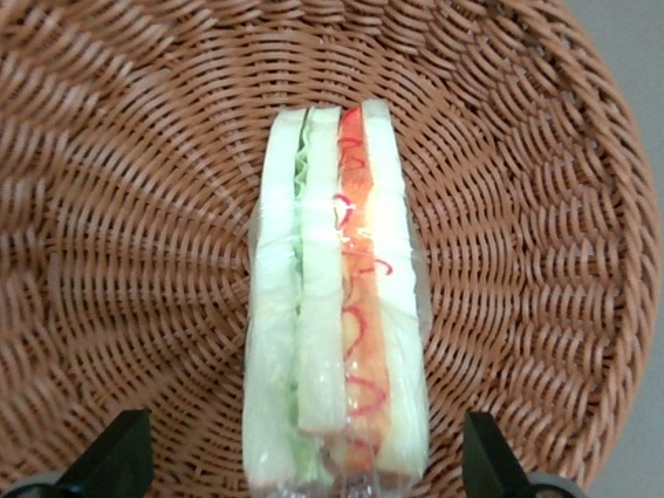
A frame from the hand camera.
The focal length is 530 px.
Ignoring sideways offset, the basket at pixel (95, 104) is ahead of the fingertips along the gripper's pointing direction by 81 mm.
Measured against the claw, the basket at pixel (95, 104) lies left.
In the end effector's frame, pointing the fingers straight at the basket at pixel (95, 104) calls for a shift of 97 mm to the left and 104 mm up.
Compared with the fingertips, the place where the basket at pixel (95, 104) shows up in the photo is higher.
